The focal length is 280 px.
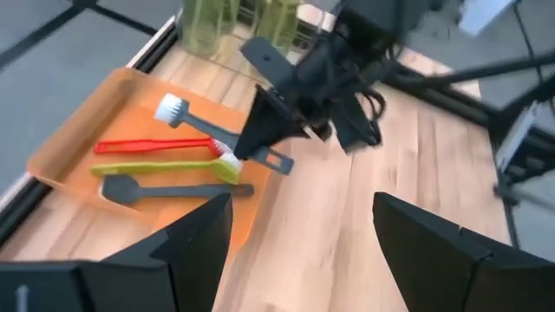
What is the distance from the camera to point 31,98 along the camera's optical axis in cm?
126.9

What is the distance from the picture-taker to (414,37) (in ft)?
8.46

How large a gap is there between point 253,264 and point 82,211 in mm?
227

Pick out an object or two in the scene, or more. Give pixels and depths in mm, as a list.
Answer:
- yellow-green brush (164, 166): 389 mm
- tray (78, 142): 364 mm
- red brush (152, 145): 399 mm
- black brush (164, 191): 375 mm

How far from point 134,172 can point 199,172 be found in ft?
0.28

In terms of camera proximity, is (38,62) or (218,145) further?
(38,62)

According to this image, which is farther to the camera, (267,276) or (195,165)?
(195,165)

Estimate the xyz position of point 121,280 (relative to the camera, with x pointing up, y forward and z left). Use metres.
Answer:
(-0.019, 0.043, 0.025)

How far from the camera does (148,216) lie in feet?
1.20

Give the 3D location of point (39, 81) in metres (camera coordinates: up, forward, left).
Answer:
(0.365, 1.321, 1.144)

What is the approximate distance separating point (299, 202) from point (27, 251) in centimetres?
34.1

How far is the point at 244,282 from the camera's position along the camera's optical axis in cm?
36.0

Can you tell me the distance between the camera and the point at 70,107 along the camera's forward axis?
1300 mm

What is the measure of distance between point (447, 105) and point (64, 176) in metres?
0.75

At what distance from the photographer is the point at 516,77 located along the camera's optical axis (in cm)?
273.1

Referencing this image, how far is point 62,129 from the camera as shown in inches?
12.96

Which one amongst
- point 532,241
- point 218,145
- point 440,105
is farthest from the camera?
point 532,241

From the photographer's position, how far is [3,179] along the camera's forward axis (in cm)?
107.9
